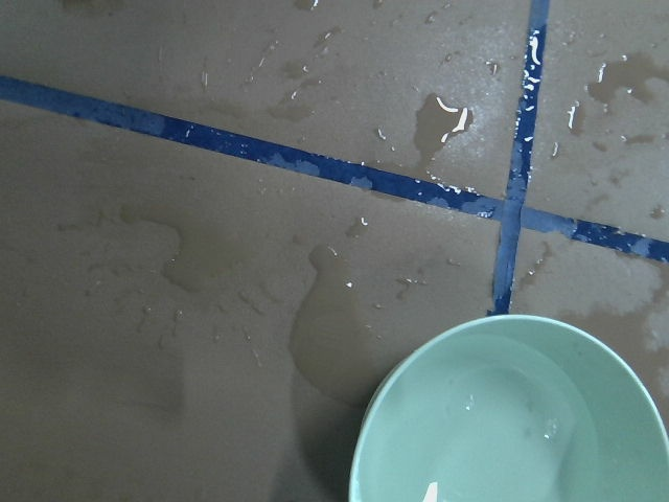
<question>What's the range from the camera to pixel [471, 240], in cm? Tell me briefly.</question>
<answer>Along the camera's viewing axis, pixel [471, 240] is 22.2 centimetres out.</answer>
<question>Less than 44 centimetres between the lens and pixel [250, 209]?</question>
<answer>Yes.</answer>
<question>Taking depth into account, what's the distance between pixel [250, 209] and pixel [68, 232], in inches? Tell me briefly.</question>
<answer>The vector from pixel [250, 209] to pixel [68, 232] has a length of 2.9 inches.</answer>
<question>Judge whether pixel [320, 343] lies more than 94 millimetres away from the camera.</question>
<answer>Yes.</answer>
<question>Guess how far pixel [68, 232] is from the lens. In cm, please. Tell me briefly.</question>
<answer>The range from the camera to pixel [68, 232] is 19.6 centimetres.</answer>
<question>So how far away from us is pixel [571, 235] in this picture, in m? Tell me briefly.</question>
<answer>Pixel [571, 235] appears at a camera distance of 0.231 metres.</answer>
